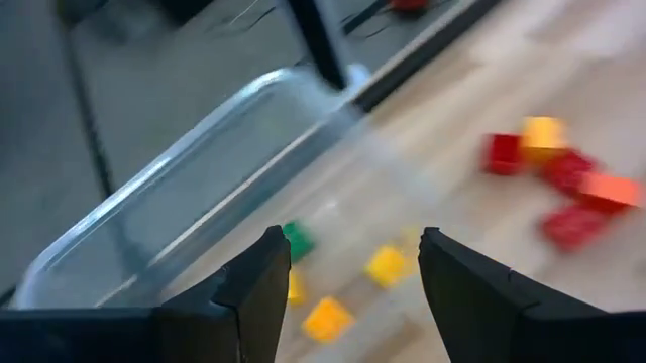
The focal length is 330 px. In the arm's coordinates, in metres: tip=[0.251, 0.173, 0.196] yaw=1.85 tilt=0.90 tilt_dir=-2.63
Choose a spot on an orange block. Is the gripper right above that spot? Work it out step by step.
Orange block: at (611, 193)
Where the gripper would land: (406, 319)
Error right in the image ≈ 0.166 m
Error up in the image ≈ 0.078 m
Image right, in the arm's axes = (cos(yaw), sin(yaw)) = (cos(1.85), sin(1.85)) = (-0.276, 0.961)
Image up, in the arm's axes = (-sin(yaw), cos(yaw)) = (-0.961, -0.276)
Move = error right × image right + error up × image up = 0.166 × (-0.276, 0.961) + 0.078 × (-0.961, -0.276) = (-0.121, 0.138) m
New position = tip + move = (0.251, 0.173) + (-0.121, 0.138) = (0.130, 0.311) m
Length of the move = √((-0.121)² + 0.138²) = 0.184 m
Lined up (within 0.02 m)? 0.184 ≥ 0.02, so no
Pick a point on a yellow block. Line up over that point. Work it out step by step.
Yellow block: at (328, 322)
Where the gripper would land: (406, 319)
Error right in the image ≈ -0.063 m
Error up in the image ≈ -0.003 m
Image right, in the arm's axes = (cos(yaw), sin(yaw)) = (cos(1.85), sin(1.85)) = (-0.276, 0.961)
Image up, in the arm's axes = (-sin(yaw), cos(yaw)) = (-0.961, -0.276)
Move = error right × image right + error up × image up = -0.063 × (-0.276, 0.961) + (-0.003) × (-0.961, -0.276) = (0.020, -0.060) m
New position = tip + move = (0.251, 0.173) + (0.020, -0.060) = (0.271, 0.113) m
Length of the move = √(0.020² + (-0.060)²) = 0.063 m
Lined up already (within 0.02 m)? 0.063 ≥ 0.02, so no
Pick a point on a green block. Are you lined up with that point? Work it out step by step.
Green block: at (301, 241)
Where the gripper would land: (406, 319)
Error right in the image ≈ -0.092 m
Error up in the image ≈ 0.073 m
Image right, in the arm's axes = (cos(yaw), sin(yaw)) = (cos(1.85), sin(1.85)) = (-0.276, 0.961)
Image up, in the arm's axes = (-sin(yaw), cos(yaw)) = (-0.961, -0.276)
Move = error right × image right + error up × image up = -0.092 × (-0.276, 0.961) + 0.073 × (-0.961, -0.276) = (-0.045, -0.109) m
New position = tip + move = (0.251, 0.173) + (-0.045, -0.109) = (0.206, 0.064) m
Length of the move = √((-0.045)² + (-0.109)²) = 0.118 m
Lined up (within 0.02 m)? 0.118 ≥ 0.02, so no
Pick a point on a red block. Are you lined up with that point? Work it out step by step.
Red block: at (503, 156)
Where the gripper would land: (406, 319)
Error right in the image ≈ 0.104 m
Error up in the image ≈ 0.129 m
Image right, in the arm's axes = (cos(yaw), sin(yaw)) = (cos(1.85), sin(1.85)) = (-0.276, 0.961)
Image up, in the arm's axes = (-sin(yaw), cos(yaw)) = (-0.961, -0.276)
Move = error right × image right + error up × image up = 0.104 × (-0.276, 0.961) + 0.129 × (-0.961, -0.276) = (-0.153, 0.064) m
New position = tip + move = (0.251, 0.173) + (-0.153, 0.064) = (0.098, 0.237) m
Length of the move = √((-0.153)² + 0.064²) = 0.166 m
Lined up (within 0.02 m)? 0.166 ≥ 0.02, so no
